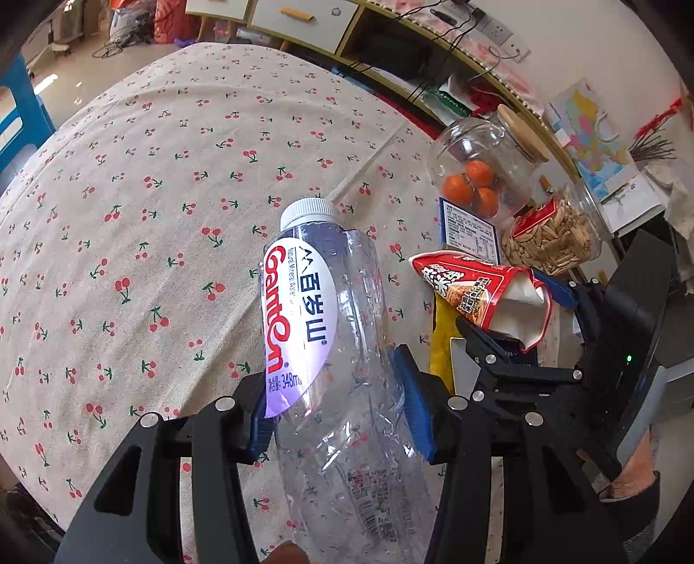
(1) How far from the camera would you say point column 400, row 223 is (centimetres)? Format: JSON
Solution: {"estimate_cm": 24.6}
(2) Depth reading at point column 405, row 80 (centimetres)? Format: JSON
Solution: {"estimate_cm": 63.1}
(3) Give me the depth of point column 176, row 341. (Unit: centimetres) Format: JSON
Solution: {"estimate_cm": 14.0}
